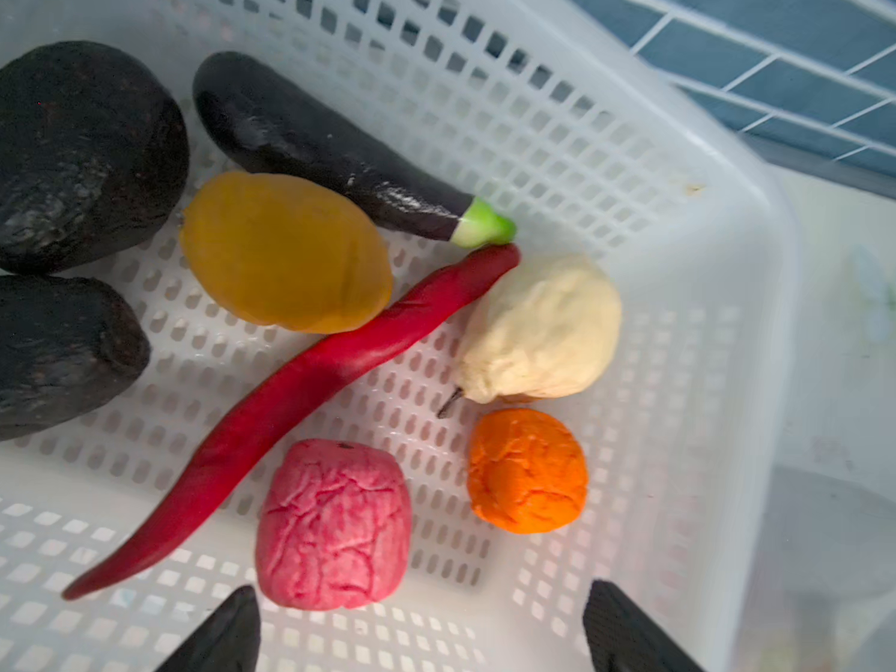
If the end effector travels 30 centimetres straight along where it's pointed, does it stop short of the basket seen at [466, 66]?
nope
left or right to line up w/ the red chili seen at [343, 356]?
left
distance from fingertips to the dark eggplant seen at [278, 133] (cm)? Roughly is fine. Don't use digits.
eighteen centimetres
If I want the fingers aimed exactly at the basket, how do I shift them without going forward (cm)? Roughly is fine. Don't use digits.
right by two centimetres, then up by twelve centimetres
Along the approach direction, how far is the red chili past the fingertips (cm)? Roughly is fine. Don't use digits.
eleven centimetres
